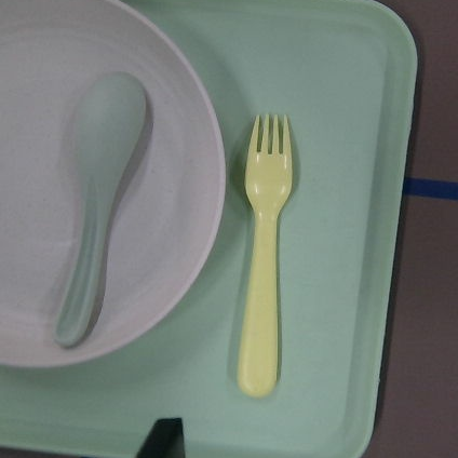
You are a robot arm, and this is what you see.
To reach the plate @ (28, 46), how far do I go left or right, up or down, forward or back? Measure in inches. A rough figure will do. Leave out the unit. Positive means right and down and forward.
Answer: [-6, -6, 5]
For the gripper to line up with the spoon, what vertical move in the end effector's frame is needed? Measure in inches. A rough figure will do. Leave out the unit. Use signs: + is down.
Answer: -5
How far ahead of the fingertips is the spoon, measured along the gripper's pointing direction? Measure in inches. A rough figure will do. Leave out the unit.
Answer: 5
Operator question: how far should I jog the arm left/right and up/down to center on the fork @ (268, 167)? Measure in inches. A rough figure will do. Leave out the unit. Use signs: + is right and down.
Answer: [-1, -3]
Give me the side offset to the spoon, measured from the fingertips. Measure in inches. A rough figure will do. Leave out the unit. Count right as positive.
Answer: -5
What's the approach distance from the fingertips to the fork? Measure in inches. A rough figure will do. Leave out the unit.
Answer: 5
